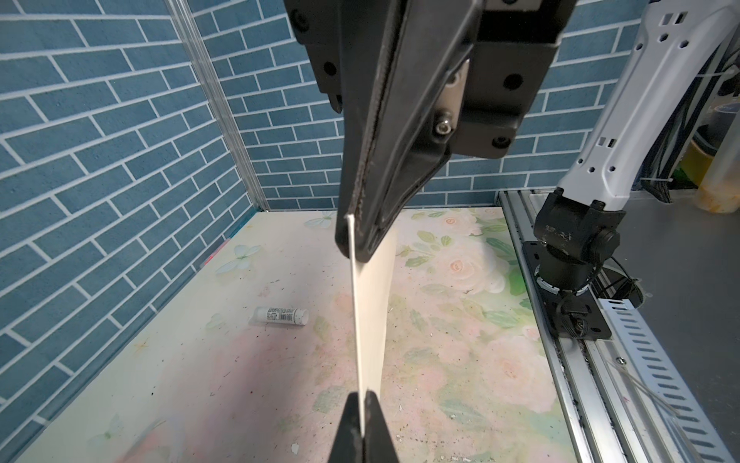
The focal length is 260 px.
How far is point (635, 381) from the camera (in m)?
0.312
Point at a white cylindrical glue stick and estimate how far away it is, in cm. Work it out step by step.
Pixel: (284, 315)
Edges: (252, 314), (308, 318)
Span in the image = √((308 − 252)² + (318 − 314)²) = 56 px
Actual span ≈ 10.6 cm
Depth = focal length × actual span ÷ span in the image = 260 × 10.6 ÷ 56 = 49.2 cm
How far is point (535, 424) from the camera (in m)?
0.299
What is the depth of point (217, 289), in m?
0.576
